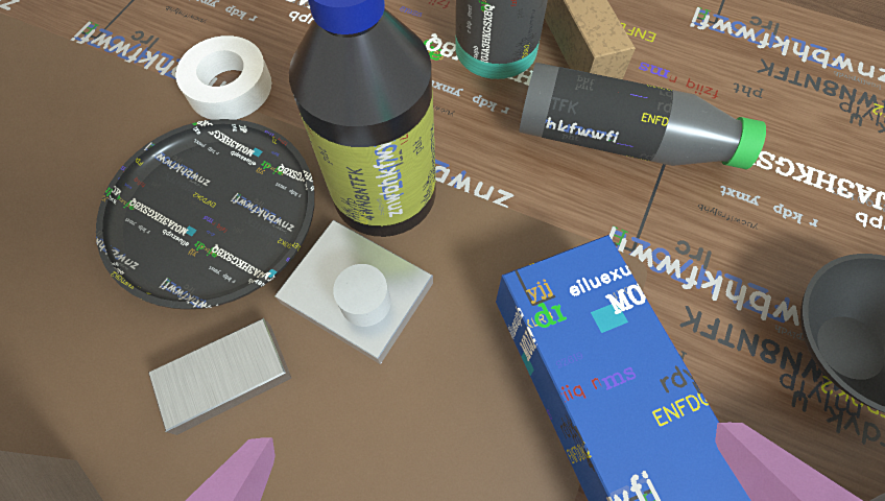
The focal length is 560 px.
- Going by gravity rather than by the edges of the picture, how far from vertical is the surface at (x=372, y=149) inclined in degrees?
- Approximately 1°.
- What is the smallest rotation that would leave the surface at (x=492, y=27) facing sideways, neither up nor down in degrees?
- Approximately 0°.
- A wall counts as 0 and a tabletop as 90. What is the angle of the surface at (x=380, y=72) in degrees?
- Approximately 33°.
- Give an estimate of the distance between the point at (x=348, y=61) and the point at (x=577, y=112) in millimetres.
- Approximately 161 millimetres.
